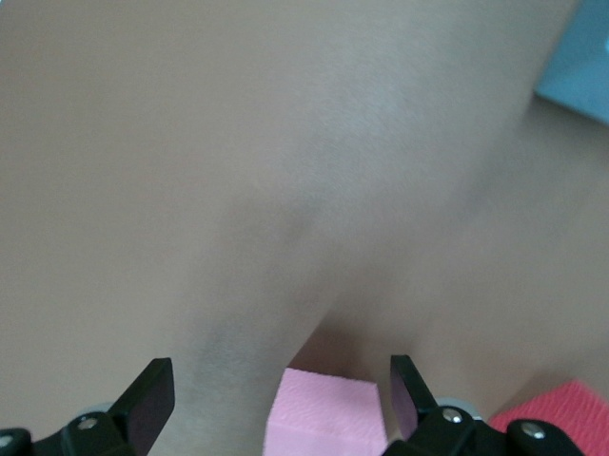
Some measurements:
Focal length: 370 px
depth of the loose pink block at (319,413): 201 millimeters.
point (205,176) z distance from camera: 235 millimeters.
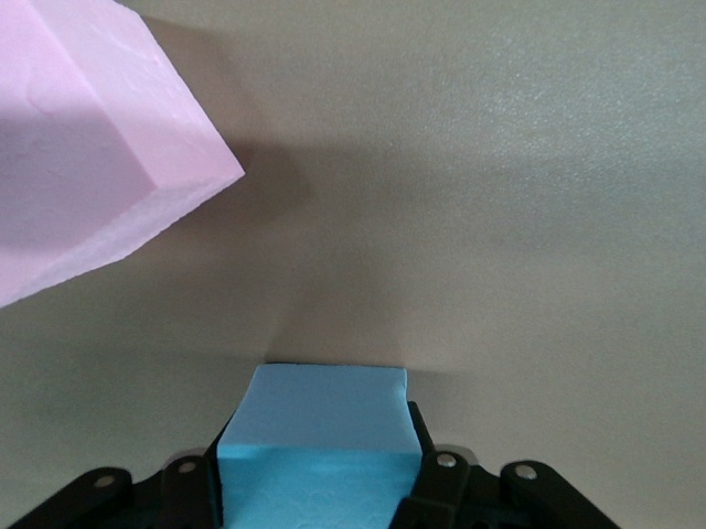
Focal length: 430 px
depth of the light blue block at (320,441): 118 millimeters.
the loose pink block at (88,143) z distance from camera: 93 millimeters.
